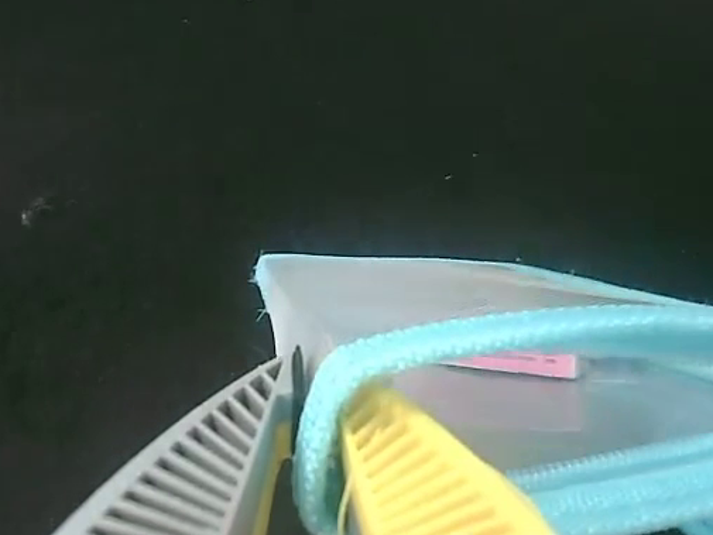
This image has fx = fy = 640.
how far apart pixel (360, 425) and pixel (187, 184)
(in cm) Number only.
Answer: 30.2
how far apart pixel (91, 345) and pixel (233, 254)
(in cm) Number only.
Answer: 8.7
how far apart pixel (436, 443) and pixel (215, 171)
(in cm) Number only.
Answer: 31.5
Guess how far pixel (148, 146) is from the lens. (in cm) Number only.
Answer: 40.1
